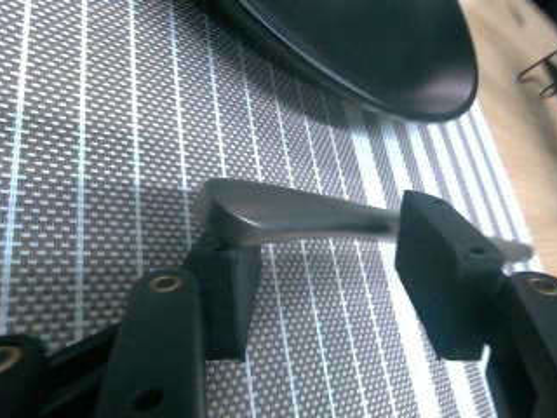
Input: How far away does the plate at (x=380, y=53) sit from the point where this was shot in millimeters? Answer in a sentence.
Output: From where the picture was taken, the plate at (x=380, y=53) is about 183 mm away.
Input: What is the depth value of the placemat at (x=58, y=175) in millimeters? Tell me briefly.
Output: The placemat at (x=58, y=175) is at a depth of 88 mm.
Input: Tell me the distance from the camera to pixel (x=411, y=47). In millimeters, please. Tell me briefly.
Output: The image puts pixel (x=411, y=47) at a depth of 202 mm.
